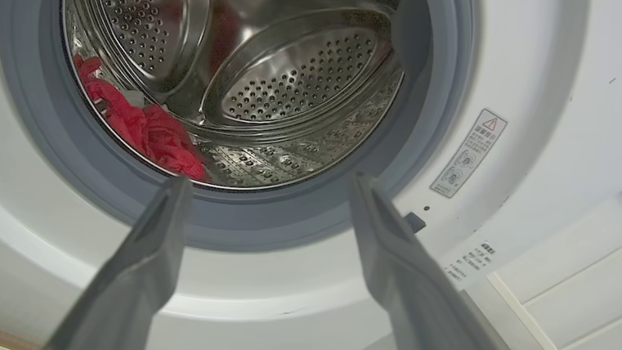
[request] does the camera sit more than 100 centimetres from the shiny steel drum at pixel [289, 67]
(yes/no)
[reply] No.
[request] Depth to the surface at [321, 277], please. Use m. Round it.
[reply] 0.42
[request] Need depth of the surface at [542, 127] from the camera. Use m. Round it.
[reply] 0.33
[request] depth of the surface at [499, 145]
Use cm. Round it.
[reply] 35
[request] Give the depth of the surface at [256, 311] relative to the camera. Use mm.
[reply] 423
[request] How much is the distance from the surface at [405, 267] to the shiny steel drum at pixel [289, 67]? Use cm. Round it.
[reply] 66
